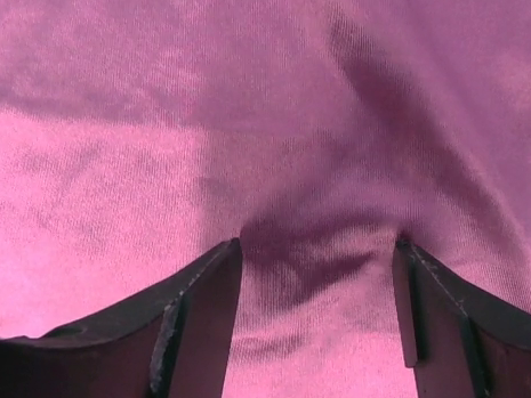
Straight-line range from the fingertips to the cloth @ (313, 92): 0.053 metres.
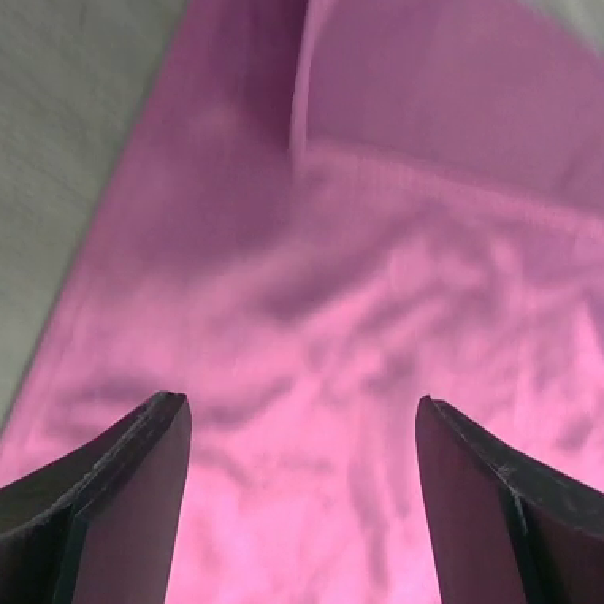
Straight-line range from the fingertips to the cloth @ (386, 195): 0.082 metres.
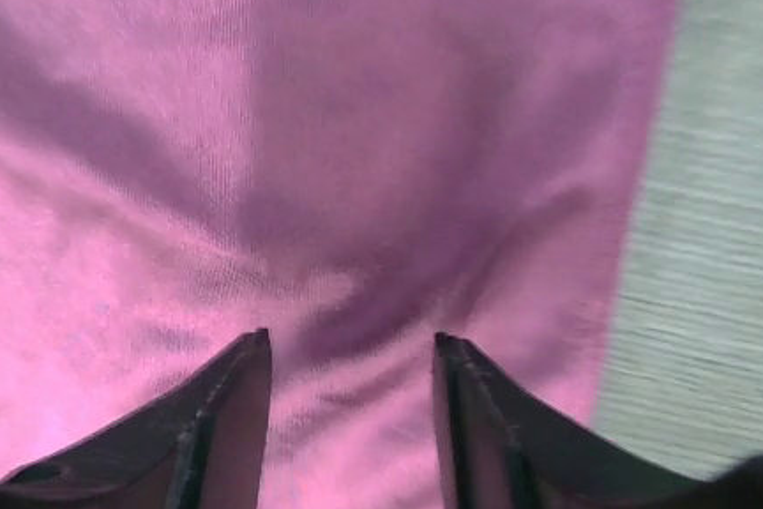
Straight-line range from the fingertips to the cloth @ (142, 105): 0.070 metres.
